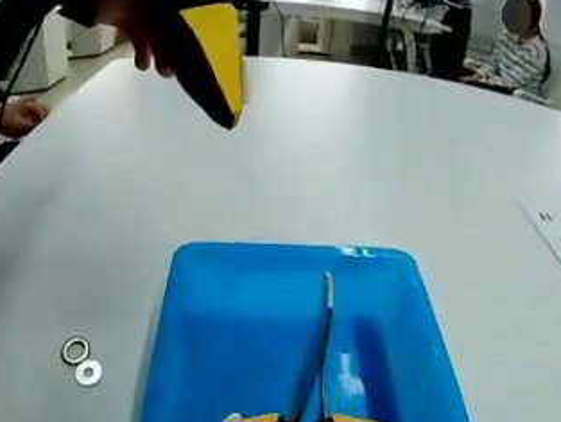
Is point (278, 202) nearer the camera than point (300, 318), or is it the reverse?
The nearer one is point (300, 318).
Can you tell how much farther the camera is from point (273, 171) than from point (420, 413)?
0.206 m.
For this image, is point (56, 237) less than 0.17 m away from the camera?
no
